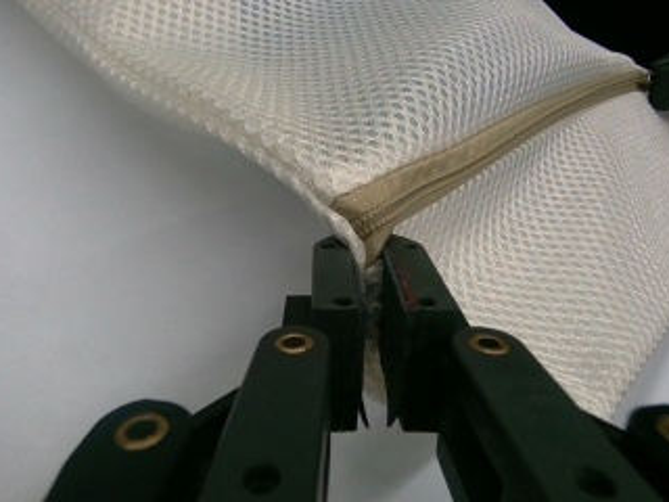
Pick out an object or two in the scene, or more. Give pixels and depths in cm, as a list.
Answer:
- zipper (421, 178): 12.0 cm

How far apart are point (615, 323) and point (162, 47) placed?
0.178m

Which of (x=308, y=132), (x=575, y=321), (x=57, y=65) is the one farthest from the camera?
(x=57, y=65)

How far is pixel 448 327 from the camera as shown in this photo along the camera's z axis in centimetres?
7.6

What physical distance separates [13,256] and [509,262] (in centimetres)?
16.4

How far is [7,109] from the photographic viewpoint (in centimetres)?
17.7

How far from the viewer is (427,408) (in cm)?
7.9

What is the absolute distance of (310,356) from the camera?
0.222 ft

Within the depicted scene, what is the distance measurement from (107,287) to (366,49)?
11.1 centimetres

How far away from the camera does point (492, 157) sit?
163 millimetres

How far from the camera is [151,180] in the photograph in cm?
17.1

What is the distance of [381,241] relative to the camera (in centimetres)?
10.3

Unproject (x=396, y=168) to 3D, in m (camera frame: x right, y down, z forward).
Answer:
(0.015, -0.020, 0.108)

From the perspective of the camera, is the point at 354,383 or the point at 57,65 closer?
the point at 354,383

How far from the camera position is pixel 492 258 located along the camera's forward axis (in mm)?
156

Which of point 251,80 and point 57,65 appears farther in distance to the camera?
point 57,65

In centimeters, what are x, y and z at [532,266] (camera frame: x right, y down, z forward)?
(7.1, 0.6, 16.5)

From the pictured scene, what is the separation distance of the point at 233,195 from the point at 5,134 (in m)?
0.090
